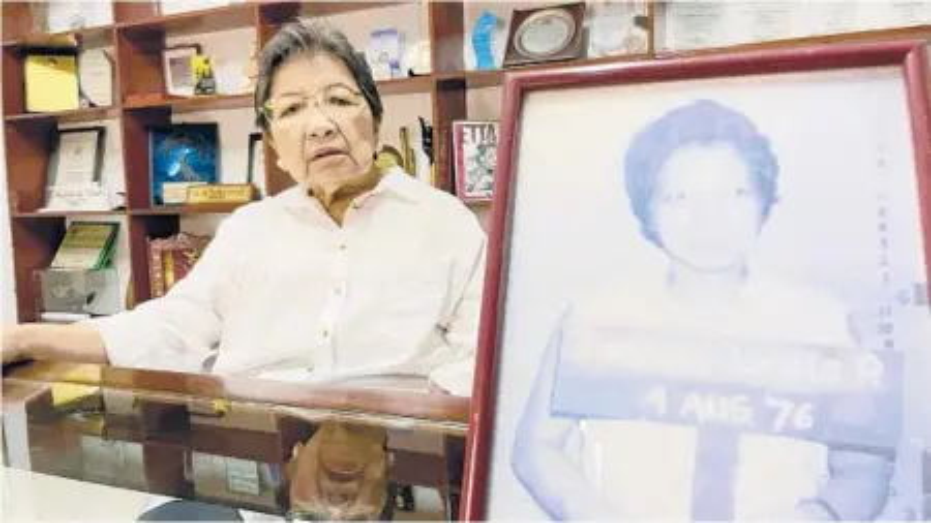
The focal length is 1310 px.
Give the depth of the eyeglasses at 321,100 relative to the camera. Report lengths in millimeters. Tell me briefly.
The estimated depth of the eyeglasses at 321,100 from the camera is 1867 millimeters.
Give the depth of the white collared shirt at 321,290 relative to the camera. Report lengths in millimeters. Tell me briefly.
The estimated depth of the white collared shirt at 321,290 from the camera is 1856 millimeters.
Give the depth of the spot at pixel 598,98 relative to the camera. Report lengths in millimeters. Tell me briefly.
The estimated depth of the spot at pixel 598,98 from the camera is 1175 millimeters.
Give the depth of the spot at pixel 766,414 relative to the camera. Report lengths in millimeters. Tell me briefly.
The estimated depth of the spot at pixel 766,414 from the camera is 1129 millimeters.
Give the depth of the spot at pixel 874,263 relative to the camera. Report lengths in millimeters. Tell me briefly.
The estimated depth of the spot at pixel 874,263 from the camera is 1126 millimeters.
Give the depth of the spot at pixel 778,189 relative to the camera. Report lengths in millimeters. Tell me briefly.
The estimated depth of the spot at pixel 778,189 from the camera is 1141 millimeters.
